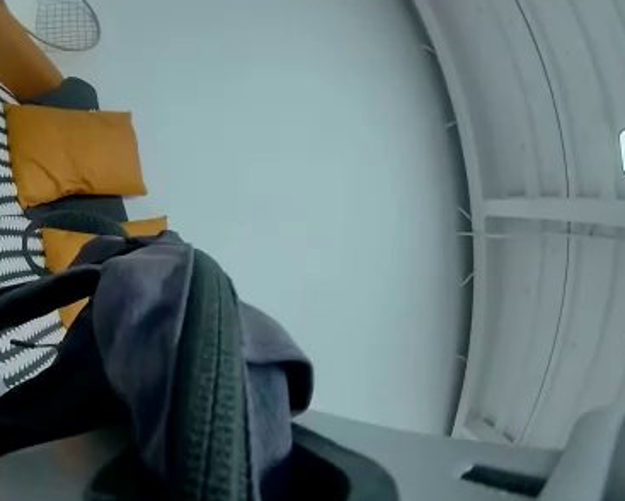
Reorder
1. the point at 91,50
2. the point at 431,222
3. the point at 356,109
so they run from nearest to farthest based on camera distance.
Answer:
the point at 91,50 → the point at 356,109 → the point at 431,222

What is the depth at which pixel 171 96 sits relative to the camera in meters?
1.013

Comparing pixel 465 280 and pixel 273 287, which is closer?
pixel 273 287

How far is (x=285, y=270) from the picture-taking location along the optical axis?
1.359 metres

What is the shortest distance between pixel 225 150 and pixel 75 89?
0.768m

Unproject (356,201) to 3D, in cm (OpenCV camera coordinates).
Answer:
(25.5, -27.5, 152.2)

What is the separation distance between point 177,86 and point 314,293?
1294 millimetres

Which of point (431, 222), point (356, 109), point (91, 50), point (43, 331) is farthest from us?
point (431, 222)

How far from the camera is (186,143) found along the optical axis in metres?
1.072

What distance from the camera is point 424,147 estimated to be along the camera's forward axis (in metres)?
1.749

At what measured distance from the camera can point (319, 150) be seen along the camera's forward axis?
1389 mm

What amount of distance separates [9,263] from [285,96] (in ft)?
4.618

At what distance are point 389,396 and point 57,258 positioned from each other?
225.1cm

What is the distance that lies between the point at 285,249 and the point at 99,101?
1.192 m

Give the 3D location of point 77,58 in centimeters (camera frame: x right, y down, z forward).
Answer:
(-101.9, -99.1, 74.8)

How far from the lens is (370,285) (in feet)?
5.348

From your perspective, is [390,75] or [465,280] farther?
[465,280]

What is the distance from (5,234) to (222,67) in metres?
1.210

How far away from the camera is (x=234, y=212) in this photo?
3.961 feet

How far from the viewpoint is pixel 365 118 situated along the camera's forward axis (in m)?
1.513

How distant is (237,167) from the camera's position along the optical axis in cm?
119.7

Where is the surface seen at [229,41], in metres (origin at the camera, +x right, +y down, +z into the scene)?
(-0.348, -1.099, 1.109)
